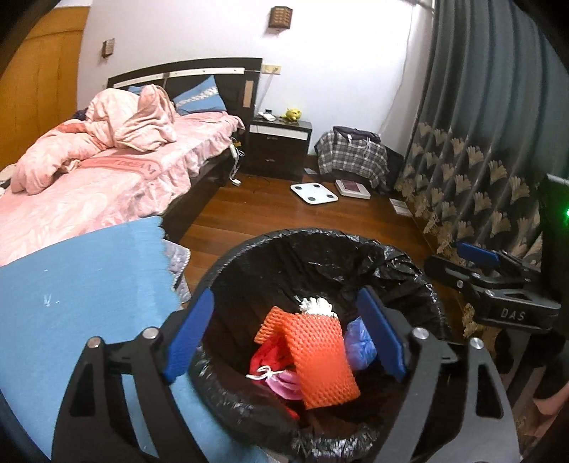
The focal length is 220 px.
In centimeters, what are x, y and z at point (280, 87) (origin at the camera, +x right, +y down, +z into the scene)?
(-4.9, -130.3, 163.9)

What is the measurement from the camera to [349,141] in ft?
5.363

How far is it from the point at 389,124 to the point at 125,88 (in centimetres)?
283.6

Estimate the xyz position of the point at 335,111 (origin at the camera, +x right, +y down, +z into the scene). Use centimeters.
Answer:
(44.7, -110.5, 171.6)

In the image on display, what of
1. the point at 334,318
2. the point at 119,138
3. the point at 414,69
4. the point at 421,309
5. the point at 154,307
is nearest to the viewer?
the point at 154,307

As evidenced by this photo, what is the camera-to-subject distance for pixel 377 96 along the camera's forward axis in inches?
62.40

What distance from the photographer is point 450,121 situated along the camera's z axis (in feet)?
3.519

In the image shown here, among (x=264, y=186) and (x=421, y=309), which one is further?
(x=264, y=186)

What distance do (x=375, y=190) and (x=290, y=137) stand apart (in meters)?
0.906

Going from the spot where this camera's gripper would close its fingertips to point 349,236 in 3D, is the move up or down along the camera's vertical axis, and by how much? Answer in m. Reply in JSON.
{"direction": "up", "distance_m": 0.031}

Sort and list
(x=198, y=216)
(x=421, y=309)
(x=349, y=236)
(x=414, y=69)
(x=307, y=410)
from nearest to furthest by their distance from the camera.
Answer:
1. (x=307, y=410)
2. (x=421, y=309)
3. (x=349, y=236)
4. (x=198, y=216)
5. (x=414, y=69)

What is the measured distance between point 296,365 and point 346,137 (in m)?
1.742

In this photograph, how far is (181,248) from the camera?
18.29 inches

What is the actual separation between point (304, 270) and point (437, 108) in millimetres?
1730

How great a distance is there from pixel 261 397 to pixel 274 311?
0.168m

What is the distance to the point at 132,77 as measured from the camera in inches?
57.85

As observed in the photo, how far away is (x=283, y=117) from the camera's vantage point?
5.718 feet

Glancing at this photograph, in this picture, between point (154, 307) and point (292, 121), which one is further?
point (292, 121)

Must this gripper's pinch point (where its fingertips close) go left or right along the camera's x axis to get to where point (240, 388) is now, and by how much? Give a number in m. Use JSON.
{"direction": "left", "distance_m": 0.042}

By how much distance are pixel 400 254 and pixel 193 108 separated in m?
1.823

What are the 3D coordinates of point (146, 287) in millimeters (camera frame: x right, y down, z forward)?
(-188, 72, 245)

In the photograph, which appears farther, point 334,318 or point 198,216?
point 198,216

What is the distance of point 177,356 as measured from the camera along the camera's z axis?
0.066m

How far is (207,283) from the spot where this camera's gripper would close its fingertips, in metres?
0.156

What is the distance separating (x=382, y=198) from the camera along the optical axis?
180.4 centimetres

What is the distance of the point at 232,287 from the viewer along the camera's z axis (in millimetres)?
282

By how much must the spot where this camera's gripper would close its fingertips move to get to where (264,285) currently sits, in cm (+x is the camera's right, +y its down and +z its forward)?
(-3.4, 4.6, 20.6)
